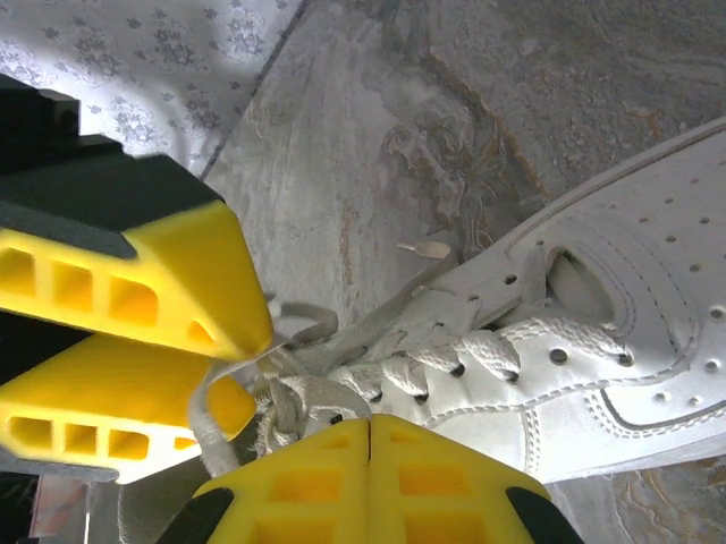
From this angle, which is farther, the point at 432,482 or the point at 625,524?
the point at 625,524

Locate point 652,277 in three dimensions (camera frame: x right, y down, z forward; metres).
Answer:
(0.068, 0.001, 0.103)

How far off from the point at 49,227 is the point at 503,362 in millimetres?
107

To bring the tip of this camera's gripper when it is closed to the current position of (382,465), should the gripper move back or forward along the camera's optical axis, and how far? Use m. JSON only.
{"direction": "back", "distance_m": 0.023}

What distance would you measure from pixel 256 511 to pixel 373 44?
0.383 m

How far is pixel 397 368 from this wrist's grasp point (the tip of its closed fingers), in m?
0.033

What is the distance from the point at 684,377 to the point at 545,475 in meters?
0.049

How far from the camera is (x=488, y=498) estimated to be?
0.061 m

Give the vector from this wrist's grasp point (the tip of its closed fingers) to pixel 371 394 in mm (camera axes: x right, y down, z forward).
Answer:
(1, -1, 31)

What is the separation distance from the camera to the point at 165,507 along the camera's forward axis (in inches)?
7.09

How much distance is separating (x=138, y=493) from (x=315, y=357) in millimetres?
115

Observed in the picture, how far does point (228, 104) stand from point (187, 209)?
56.0 cm

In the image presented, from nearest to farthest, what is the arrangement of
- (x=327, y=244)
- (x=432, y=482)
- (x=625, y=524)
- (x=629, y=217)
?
(x=432, y=482) < (x=629, y=217) < (x=625, y=524) < (x=327, y=244)

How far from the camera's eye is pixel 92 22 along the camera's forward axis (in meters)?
0.493

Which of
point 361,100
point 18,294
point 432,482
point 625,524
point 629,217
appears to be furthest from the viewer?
point 361,100

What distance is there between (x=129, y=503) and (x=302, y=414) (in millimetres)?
110

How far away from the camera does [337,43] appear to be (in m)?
0.422

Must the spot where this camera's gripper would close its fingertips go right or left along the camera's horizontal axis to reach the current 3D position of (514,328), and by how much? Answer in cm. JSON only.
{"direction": "right", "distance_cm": 3.7}

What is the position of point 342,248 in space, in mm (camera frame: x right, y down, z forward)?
(-16, -17, 317)

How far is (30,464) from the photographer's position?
0.117 m

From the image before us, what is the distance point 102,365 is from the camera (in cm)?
12.5

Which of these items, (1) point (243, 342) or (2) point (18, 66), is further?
(2) point (18, 66)

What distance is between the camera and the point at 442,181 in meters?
0.261

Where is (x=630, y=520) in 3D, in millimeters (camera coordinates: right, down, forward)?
(89, 83, 147)

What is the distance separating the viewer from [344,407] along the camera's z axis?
12.1 cm

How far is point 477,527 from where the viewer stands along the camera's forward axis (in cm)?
5.9

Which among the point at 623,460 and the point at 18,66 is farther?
the point at 18,66
